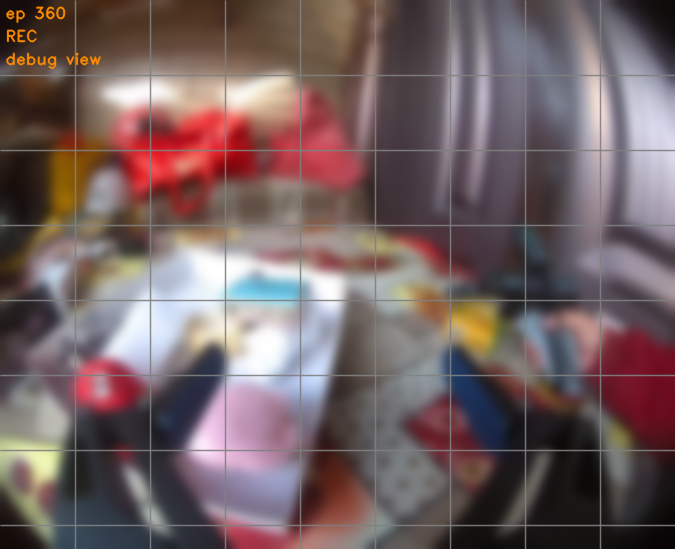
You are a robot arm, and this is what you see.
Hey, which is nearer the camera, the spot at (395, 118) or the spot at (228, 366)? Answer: spot at (228, 366)
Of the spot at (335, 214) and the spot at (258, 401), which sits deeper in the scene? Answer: spot at (335, 214)
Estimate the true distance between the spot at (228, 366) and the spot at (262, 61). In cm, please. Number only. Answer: 116.9
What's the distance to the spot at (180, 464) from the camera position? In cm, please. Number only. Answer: 11.4
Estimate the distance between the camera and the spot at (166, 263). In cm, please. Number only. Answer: 30.5
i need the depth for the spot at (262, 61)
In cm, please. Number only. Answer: 79.1
